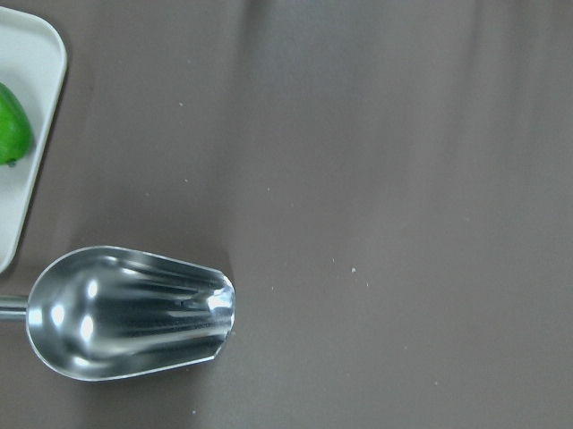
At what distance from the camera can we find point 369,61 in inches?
14.22

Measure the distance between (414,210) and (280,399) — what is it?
19.8cm

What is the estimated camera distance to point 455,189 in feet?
1.190

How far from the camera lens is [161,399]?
1.122ft

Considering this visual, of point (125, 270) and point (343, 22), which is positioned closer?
point (125, 270)

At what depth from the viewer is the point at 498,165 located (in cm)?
36.6

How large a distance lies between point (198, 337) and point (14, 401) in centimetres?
15.9

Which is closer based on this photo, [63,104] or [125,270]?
[125,270]

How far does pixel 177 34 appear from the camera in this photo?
35.1 centimetres

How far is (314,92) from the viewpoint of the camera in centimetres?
35.7

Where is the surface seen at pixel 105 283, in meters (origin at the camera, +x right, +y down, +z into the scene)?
(-0.139, 0.054, 0.316)

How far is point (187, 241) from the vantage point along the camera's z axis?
34.7 cm

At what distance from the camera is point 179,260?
335 millimetres

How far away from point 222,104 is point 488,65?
0.781 feet

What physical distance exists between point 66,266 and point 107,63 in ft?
0.560

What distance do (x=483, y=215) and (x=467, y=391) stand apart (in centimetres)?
15.3

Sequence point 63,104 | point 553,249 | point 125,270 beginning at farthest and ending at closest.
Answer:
point 553,249 → point 63,104 → point 125,270

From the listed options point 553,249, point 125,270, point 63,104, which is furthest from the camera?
point 553,249

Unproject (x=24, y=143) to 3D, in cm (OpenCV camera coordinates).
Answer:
(-20.2, -5.4, 31.8)

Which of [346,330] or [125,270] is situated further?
[346,330]

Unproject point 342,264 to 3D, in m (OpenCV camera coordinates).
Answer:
(0.047, 0.045, 0.355)

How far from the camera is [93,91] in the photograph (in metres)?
0.345
